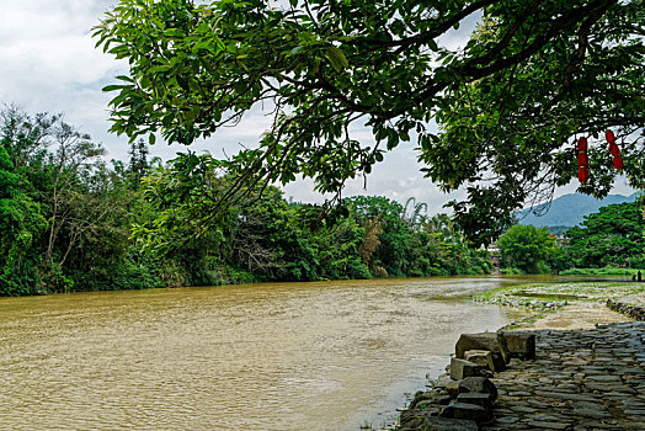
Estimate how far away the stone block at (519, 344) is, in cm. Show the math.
Edges: (503, 337), (535, 337)
Actual size ≈ 35.0 cm
Apparent size = 535 − 503 = 32 px
Focal length ≈ 490 px
Distance from the camera = focal length × actual size / apparent size = 490 × 35.0 / 32 = 535.9 cm
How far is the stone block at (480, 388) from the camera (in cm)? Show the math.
Edges: (459, 383), (497, 391)
Actual size ≈ 29.0 cm
Apparent size = √((497 − 459)² + (391 − 383)²) = 39 px
Distance from the camera = focal length × actual size / apparent size = 490 × 29.0 / 39 = 364.4 cm
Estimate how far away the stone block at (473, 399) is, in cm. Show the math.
Edges: (457, 396), (493, 405)
Actual size ≈ 24.9 cm
Apparent size = √((493 − 457)² + (405 − 396)²) = 37 px
Distance from the camera = focal length × actual size / apparent size = 490 × 24.9 / 37 = 329.8 cm
